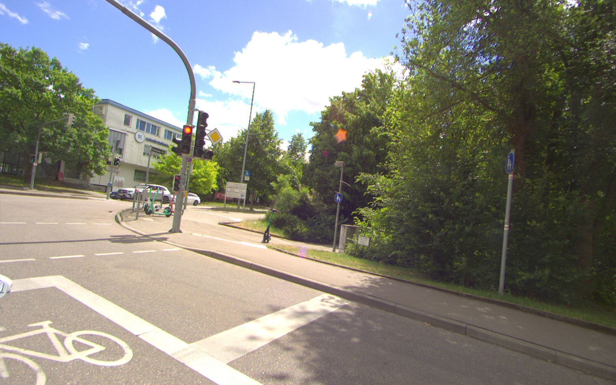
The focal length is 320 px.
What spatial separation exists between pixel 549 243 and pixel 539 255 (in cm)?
39

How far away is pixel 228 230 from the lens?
1422cm

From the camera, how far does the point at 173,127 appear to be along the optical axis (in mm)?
46634

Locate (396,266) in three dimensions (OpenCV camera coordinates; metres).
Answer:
(2.89, 2.08, 10.50)

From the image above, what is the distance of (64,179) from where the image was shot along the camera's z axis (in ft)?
130

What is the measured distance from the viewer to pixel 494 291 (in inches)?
303

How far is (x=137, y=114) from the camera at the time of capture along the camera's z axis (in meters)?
41.1

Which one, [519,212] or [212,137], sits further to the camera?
[212,137]

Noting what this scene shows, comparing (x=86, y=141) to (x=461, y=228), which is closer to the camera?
(x=461, y=228)

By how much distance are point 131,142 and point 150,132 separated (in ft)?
11.2

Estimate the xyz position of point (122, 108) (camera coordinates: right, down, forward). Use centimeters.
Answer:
(-2316, -1106, 3915)

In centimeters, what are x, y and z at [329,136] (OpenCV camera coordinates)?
(149, -470, 2384)

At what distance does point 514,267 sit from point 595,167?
9.43 feet

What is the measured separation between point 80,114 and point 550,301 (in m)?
36.3

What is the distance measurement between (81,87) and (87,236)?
29097mm

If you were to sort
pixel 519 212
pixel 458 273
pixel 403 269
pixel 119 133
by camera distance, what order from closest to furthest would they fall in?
1. pixel 519 212
2. pixel 458 273
3. pixel 403 269
4. pixel 119 133

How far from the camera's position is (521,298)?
6983 millimetres

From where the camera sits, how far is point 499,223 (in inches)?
286

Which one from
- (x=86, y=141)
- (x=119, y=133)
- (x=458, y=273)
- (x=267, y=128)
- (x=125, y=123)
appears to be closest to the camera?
(x=458, y=273)

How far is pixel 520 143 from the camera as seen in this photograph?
8.80m

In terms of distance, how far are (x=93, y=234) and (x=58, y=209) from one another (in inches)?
241

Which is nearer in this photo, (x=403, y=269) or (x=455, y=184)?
(x=455, y=184)

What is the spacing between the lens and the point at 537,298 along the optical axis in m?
7.24
